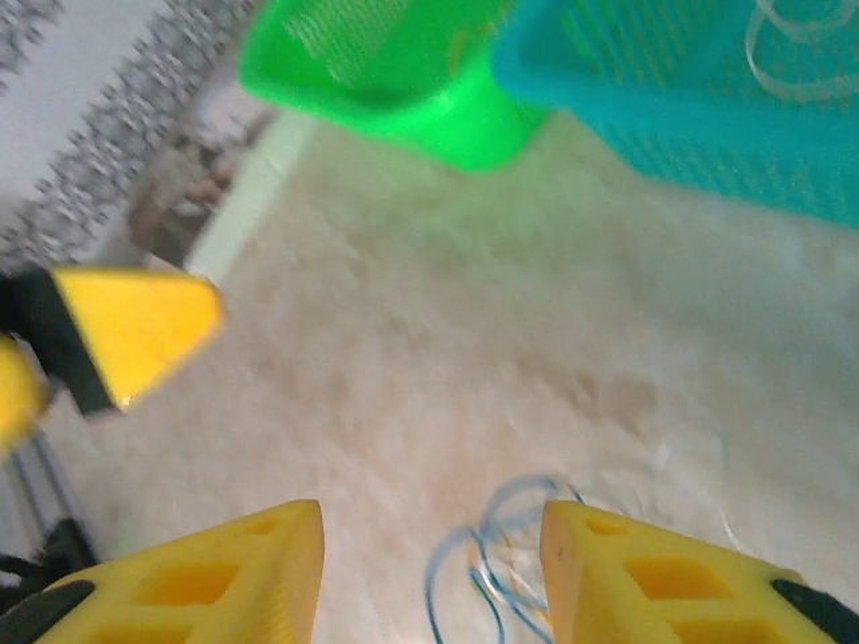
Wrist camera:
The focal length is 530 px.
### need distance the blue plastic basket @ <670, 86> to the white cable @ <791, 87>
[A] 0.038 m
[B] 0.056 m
[B] 0.056 m

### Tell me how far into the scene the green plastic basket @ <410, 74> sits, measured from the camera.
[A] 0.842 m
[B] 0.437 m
[B] 0.437 m

